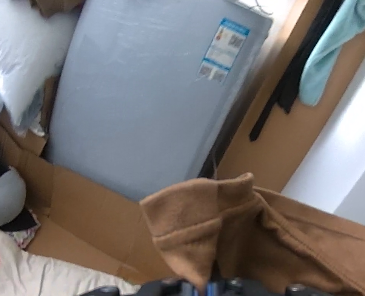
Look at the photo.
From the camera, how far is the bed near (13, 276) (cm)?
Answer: 56.6
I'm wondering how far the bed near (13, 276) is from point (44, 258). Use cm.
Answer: 11.8
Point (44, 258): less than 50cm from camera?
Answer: no
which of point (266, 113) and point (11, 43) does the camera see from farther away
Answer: point (266, 113)
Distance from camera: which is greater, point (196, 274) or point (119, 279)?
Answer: point (119, 279)
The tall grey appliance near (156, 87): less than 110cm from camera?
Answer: yes
